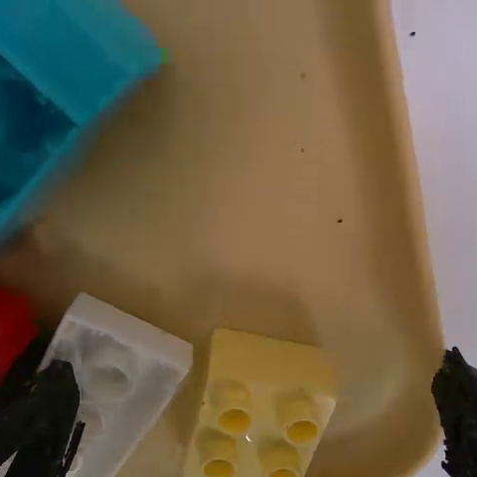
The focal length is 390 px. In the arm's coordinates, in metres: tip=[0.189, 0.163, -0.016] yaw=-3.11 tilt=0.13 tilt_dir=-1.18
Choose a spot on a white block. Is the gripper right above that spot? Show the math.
White block: at (111, 382)
Where the gripper would land: (250, 383)
Offset right in the image ≈ -0.035 m
Offset up in the image ≈ 0.000 m
Image right, in the arm's axes = (cos(yaw), sin(yaw)) = (cos(-3.11), sin(-3.11)) = (-1.000, -0.032)
Image up, in the arm's axes = (-sin(yaw), cos(yaw)) = (0.032, -1.000)
Move = offset right · image right + offset up · image up = -0.035 · (-1.000, -0.032) + 0.000 · (0.032, -1.000) = (0.035, 0.001) m
Target = tip + move = (0.189, 0.163) + (0.035, 0.001) = (0.224, 0.164) m
Length of the move = √(0.035² + 0.001²) = 0.035 m
Lined up (within 0.02 m)? 0.035 ≥ 0.02, so no
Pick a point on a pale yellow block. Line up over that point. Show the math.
Pale yellow block: at (266, 402)
Where the gripper would land: (250, 383)
Offset right in the image ≈ 0.004 m
Offset up in the image ≈ -0.005 m
Image right, in the arm's axes = (cos(yaw), sin(yaw)) = (cos(-3.11), sin(-3.11)) = (-1.000, -0.032)
Image up, in the arm's axes = (-sin(yaw), cos(yaw)) = (0.032, -1.000)
Move = offset right · image right + offset up · image up = 0.004 · (-1.000, -0.032) + (-0.005) · (0.032, -1.000) = (-0.004, 0.005) m
Target = tip + move = (0.189, 0.163) + (-0.004, 0.005) = (0.185, 0.168) m
Length of the move = √((-0.004)² + 0.005²) = 0.006 m
Lined up to begin with (within 0.02 m)? 0.006 < 0.02, so yes
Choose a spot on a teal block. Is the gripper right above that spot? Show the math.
Teal block: at (22, 98)
Where the gripper would land: (250, 383)
Offset right in the image ≈ -0.039 m
Offset up in the image ≈ 0.065 m
Image right, in the arm's axes = (cos(yaw), sin(yaw)) = (cos(-3.11), sin(-3.11)) = (-1.000, -0.032)
Image up, in the arm's axes = (-sin(yaw), cos(yaw)) = (0.032, -1.000)
Move = offset right · image right + offset up · image up = -0.039 · (-1.000, -0.032) + 0.065 · (0.032, -1.000) = (0.041, -0.064) m
Target = tip + move = (0.189, 0.163) + (0.041, -0.064) = (0.230, 0.099) m
Length of the move = √(0.041² + (-0.064)²) = 0.076 m
Lined up (within 0.02 m)? 0.076 ≥ 0.02, so no
